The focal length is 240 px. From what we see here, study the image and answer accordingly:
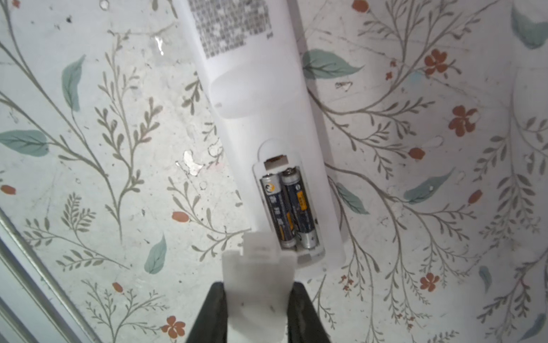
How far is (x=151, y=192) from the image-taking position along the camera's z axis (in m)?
0.142

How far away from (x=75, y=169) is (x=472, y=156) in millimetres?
236

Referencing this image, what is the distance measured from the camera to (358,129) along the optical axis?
0.455 feet

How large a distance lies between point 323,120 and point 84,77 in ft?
0.433

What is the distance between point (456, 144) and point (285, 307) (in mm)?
131

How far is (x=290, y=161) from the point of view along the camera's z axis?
12.0cm

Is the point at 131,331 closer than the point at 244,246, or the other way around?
the point at 244,246

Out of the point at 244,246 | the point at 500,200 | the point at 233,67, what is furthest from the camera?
the point at 500,200

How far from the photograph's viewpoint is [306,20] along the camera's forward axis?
0.119 meters

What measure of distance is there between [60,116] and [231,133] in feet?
0.328

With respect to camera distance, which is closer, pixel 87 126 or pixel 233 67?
pixel 233 67

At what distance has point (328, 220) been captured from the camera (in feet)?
0.431

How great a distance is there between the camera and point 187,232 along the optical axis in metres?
0.152

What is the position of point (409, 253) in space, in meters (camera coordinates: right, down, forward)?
(0.090, 0.051, 0.168)

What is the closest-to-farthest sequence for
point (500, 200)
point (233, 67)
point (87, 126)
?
point (233, 67), point (87, 126), point (500, 200)

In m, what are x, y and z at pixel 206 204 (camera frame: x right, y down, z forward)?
(-0.042, 0.019, 0.146)

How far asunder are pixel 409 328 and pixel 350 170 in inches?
5.12

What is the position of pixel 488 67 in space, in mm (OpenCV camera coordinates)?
(115, -53, 133)

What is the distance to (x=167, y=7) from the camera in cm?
11.2

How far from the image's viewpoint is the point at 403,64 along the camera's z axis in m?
0.129

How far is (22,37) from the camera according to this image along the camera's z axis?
111 millimetres

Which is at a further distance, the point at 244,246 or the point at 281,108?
the point at 281,108

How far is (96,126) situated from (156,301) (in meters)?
0.118
